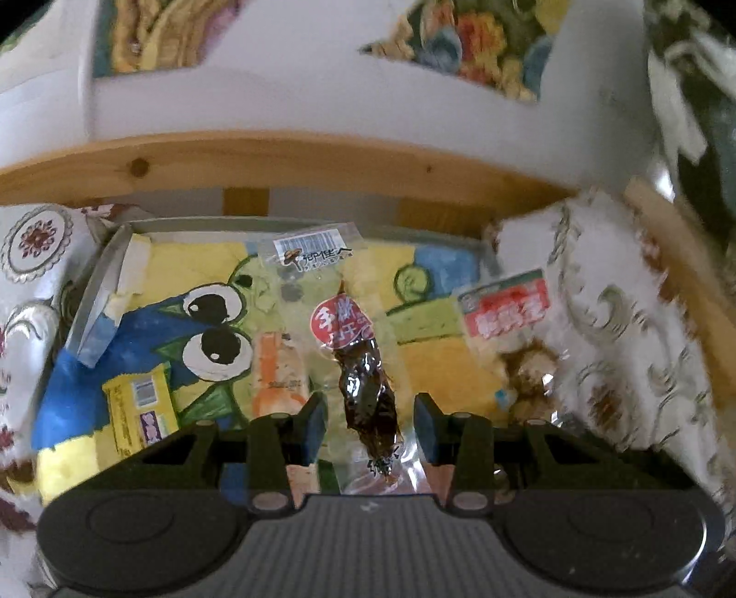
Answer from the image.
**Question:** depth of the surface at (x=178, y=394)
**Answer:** About 20.2 centimeters

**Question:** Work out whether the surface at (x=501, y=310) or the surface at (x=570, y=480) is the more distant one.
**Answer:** The surface at (x=501, y=310)

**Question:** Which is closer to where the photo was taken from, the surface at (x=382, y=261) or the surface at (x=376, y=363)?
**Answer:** The surface at (x=376, y=363)

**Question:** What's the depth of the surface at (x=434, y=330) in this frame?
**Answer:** About 28.0 centimeters

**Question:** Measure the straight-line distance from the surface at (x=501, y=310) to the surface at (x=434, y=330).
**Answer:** About 9.8 centimeters

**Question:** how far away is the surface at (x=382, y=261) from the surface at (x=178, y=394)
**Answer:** About 20.2 centimeters

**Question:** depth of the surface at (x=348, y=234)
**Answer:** About 30.4 centimeters

